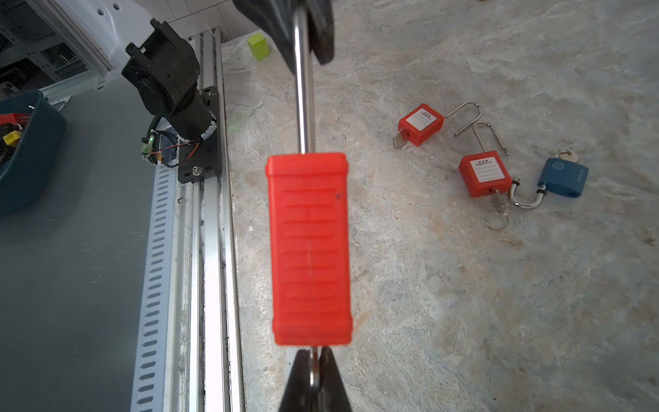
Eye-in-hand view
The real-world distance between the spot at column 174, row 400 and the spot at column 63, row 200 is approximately forty centimetres.
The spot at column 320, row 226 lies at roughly seven centimetres from the camera.
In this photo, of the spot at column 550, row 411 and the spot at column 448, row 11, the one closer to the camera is the spot at column 550, row 411.
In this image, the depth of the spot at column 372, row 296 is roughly twenty-nine centimetres.
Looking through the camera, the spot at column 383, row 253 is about thirty-one centimetres away.
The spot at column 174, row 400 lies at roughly twenty-six centimetres from the camera.
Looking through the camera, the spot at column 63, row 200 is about forty-two centimetres away.
